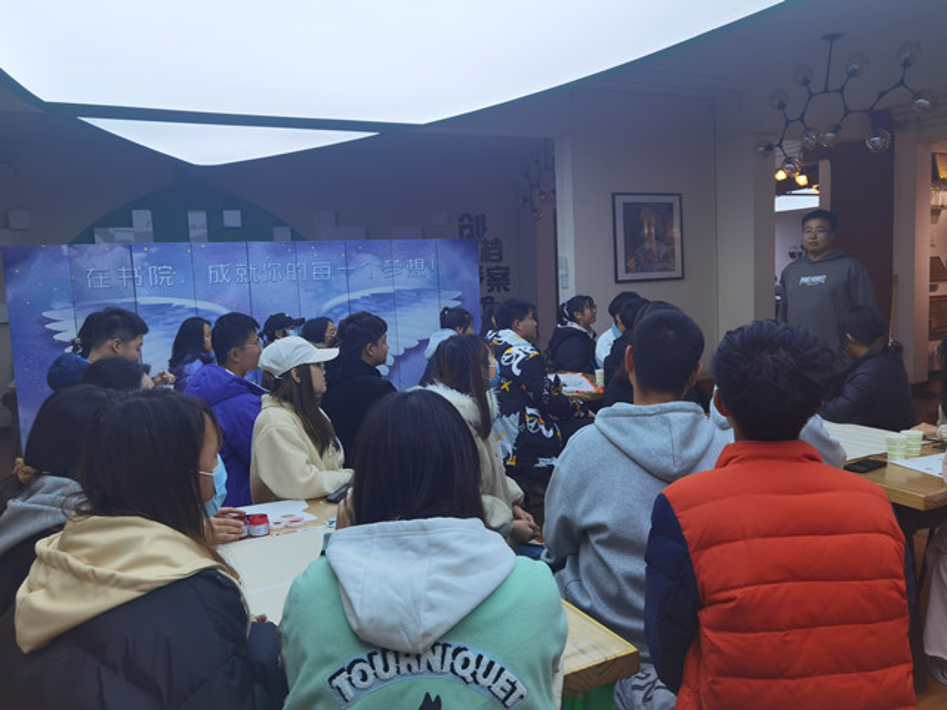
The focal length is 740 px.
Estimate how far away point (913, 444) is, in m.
2.482
